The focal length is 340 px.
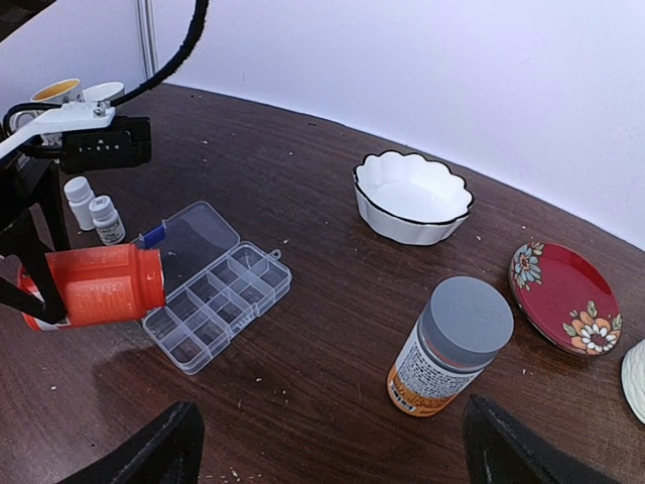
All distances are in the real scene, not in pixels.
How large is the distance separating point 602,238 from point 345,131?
45.9cm

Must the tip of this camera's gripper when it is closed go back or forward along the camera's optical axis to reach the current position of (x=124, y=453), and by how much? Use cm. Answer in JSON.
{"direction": "back", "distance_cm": 3.3}

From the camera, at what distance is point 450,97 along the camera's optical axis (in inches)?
18.78

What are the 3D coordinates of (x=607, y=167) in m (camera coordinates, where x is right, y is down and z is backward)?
(0.436, -0.112, -0.401)

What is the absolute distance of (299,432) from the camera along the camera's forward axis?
21.6cm

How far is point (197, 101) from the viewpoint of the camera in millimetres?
618

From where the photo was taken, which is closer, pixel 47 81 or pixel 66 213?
pixel 66 213

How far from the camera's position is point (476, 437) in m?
0.083

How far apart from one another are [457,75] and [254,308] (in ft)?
1.427

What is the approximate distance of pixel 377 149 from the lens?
515 millimetres

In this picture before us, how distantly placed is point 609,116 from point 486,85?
0.653 ft

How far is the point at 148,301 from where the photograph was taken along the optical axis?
20.1 centimetres

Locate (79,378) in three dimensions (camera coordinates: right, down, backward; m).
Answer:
(-0.206, 0.115, -0.216)

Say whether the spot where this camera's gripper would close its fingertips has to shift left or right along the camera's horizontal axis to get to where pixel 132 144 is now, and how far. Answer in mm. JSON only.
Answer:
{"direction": "left", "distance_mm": 105}

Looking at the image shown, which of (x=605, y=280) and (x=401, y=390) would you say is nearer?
(x=401, y=390)

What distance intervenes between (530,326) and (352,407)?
19.9 cm

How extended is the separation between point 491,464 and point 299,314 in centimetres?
22.8

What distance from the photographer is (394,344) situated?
0.903ft

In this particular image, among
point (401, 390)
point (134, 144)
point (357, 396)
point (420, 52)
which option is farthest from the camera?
point (420, 52)

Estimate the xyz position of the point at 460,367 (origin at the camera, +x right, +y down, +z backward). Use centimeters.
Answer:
(7.2, 7.0, -16.9)

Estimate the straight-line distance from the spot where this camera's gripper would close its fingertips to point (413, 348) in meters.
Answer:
0.114

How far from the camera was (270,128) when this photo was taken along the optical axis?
0.539 m

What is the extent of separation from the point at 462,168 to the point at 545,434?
401 millimetres

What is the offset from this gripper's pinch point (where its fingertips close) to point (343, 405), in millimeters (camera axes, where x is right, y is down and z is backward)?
(10, 69, -142)

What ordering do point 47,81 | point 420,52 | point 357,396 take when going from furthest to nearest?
point 47,81, point 420,52, point 357,396

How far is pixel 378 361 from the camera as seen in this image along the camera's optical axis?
0.263 metres

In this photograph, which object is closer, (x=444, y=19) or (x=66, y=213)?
(x=66, y=213)
